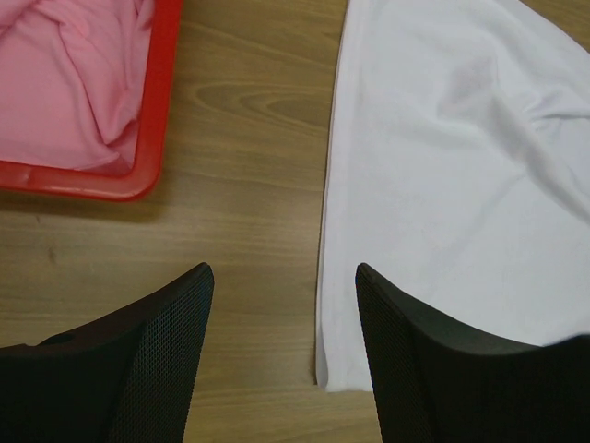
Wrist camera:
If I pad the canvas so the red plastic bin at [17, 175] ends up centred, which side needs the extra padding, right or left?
left
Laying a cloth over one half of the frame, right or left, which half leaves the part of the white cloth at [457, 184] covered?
right
